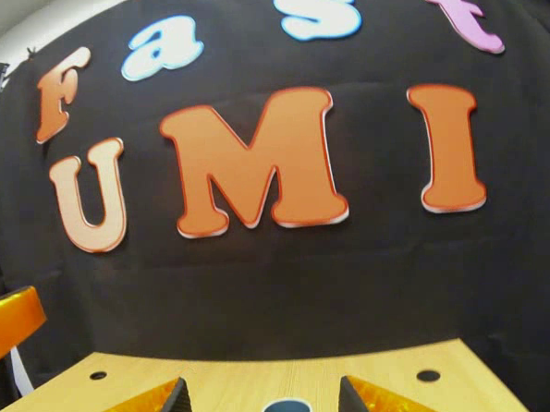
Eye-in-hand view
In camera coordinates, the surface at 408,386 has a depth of 426 millimetres.
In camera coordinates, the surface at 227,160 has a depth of 601 millimetres.
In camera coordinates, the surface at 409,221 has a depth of 558 millimetres.
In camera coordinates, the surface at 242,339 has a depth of 626 millimetres.
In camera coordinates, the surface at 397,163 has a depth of 557 millimetres.
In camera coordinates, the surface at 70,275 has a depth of 686 millimetres.
